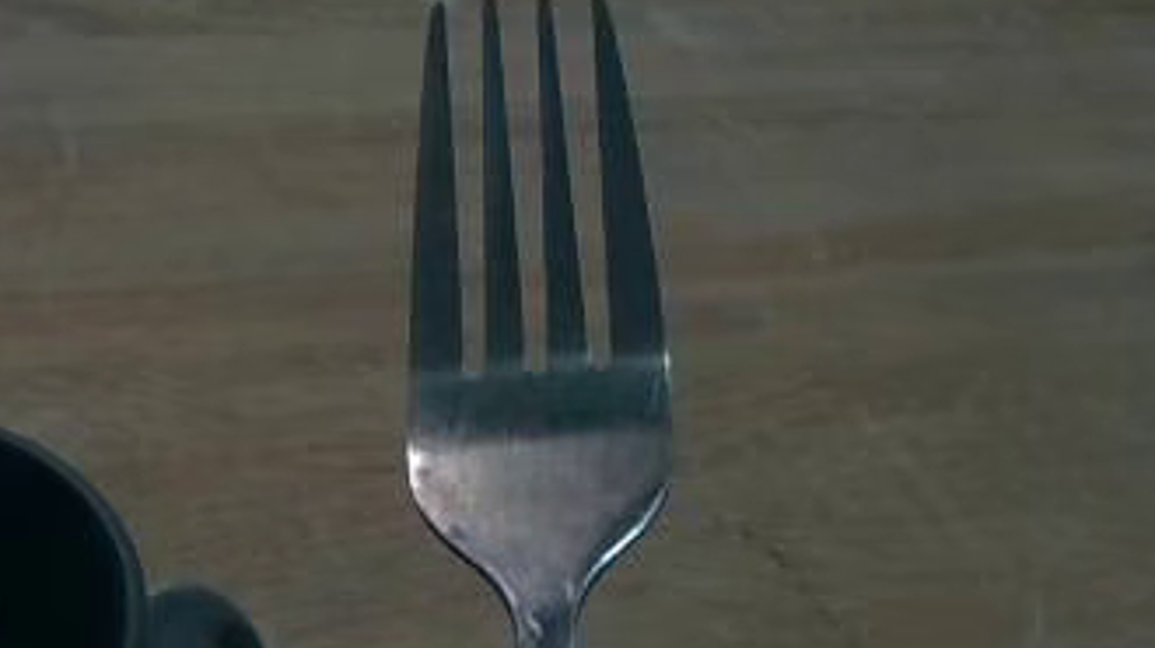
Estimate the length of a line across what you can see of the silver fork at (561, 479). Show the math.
Actual size: about 2.1 cm
Edges: (411, 479), (666, 479)
Size in the image = 666 - 411 = 255 px
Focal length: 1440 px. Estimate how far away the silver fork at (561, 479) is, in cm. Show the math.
Distance = focal length * actual size / size in the image = 1440 * 2.1 / 255 = 11.9 cm
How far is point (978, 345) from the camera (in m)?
0.372
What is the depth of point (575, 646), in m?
0.108
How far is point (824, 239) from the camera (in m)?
0.407
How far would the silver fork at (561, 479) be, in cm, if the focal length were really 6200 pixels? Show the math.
Distance = focal length * actual size / size in the image = 6200 * 2.1 / 255 = 51.1 cm
